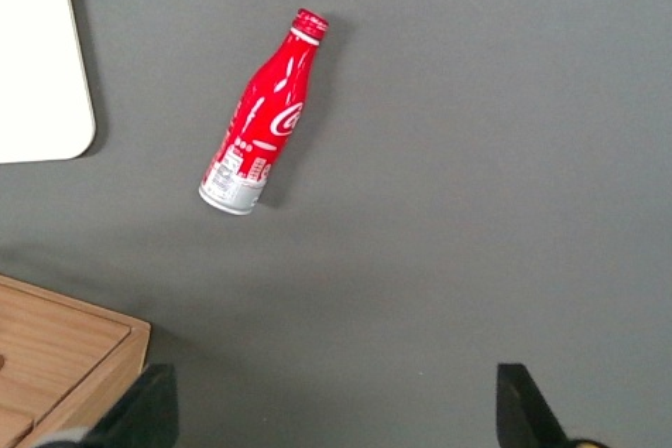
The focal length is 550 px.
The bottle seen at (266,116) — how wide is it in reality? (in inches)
2.0 in
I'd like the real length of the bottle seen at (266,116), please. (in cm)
18.9 cm
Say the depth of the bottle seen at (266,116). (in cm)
45.9 cm
